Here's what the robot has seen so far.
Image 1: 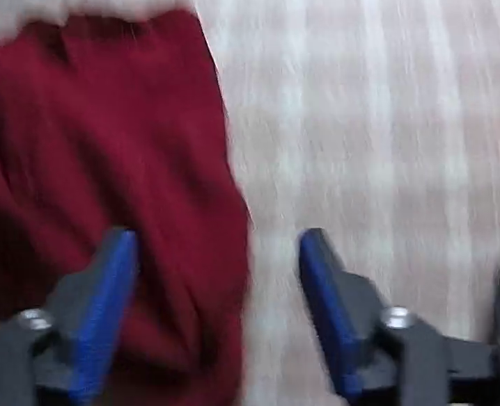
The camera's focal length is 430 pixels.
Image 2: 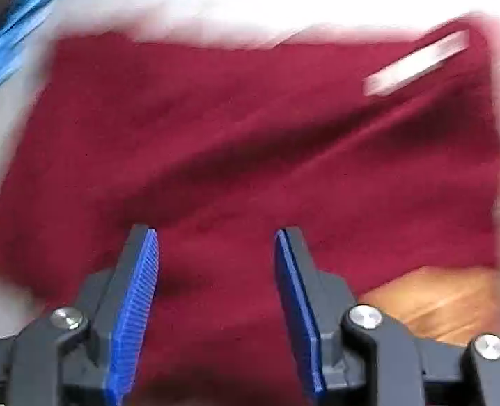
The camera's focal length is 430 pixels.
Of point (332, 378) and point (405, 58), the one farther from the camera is point (405, 58).
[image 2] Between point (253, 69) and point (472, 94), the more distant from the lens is point (253, 69).
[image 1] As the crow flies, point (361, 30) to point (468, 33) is 6.5 cm.
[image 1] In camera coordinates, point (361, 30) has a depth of 23.0 cm.
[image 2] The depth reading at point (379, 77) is 19.5 cm.
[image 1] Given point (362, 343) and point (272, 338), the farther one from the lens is point (272, 338).
